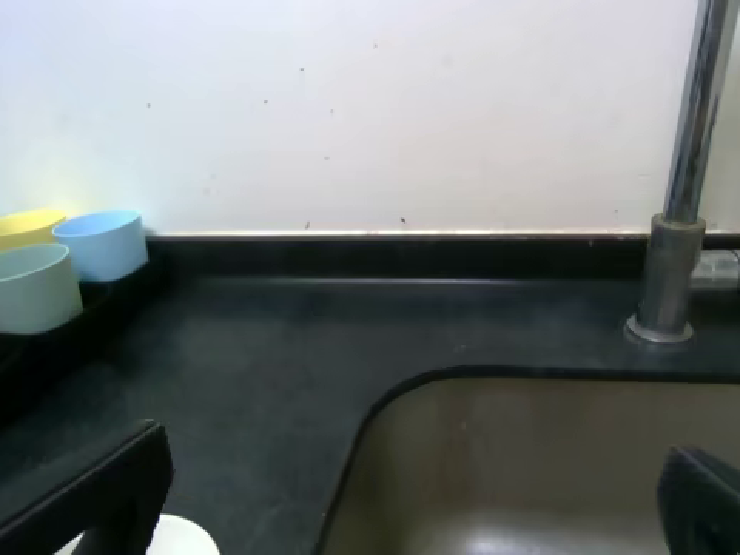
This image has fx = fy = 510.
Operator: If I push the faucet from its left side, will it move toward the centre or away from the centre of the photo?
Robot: away from the centre
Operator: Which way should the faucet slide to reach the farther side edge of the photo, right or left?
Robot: left
